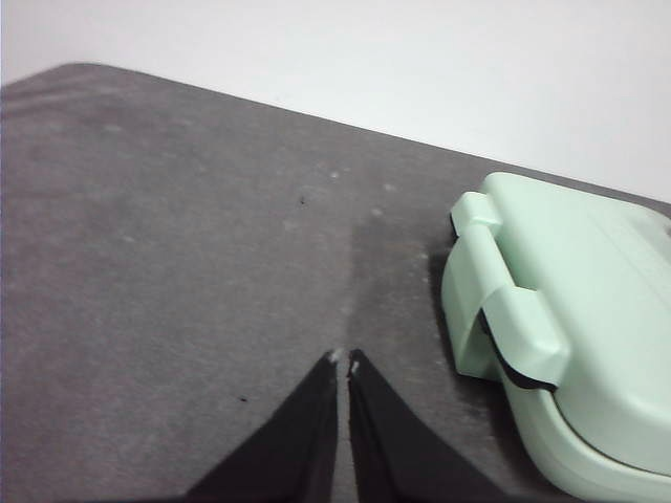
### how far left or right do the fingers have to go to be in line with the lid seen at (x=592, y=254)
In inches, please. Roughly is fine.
6 in right.

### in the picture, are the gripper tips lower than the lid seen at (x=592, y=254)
Yes.

